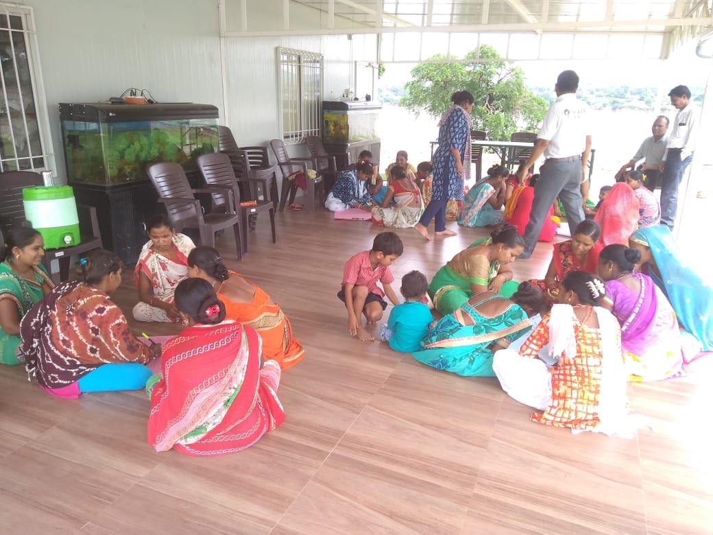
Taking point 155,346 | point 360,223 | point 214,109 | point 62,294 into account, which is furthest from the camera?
point 360,223

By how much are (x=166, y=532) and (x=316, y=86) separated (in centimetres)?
738

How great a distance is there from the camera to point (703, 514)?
1.97 metres

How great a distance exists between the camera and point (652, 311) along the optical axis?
2.78 metres

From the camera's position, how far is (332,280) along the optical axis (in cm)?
436

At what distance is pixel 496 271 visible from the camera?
140 inches

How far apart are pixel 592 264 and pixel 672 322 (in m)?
0.75

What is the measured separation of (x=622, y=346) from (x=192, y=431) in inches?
87.6

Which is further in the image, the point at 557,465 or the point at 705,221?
the point at 705,221

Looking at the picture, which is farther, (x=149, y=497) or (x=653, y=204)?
(x=653, y=204)

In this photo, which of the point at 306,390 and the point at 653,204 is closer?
the point at 306,390

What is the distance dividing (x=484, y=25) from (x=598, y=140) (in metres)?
7.21

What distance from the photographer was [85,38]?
433 centimetres

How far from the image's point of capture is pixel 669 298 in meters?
3.12

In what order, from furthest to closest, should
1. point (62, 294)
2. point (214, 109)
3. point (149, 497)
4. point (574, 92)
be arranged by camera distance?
point (214, 109) → point (574, 92) → point (62, 294) → point (149, 497)

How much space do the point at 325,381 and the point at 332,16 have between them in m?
4.06

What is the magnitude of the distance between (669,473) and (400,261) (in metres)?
2.99

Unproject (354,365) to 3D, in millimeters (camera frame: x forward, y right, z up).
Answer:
(3006, -14, -550)

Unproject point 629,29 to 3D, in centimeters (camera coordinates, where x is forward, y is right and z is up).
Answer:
(920, 470, 411)

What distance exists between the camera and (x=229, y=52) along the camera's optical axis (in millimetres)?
6230

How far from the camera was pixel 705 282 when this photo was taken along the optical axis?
3.04 metres

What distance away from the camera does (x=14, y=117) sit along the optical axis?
12.7 ft

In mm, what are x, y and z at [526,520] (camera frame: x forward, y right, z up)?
(1915, 611, -906)
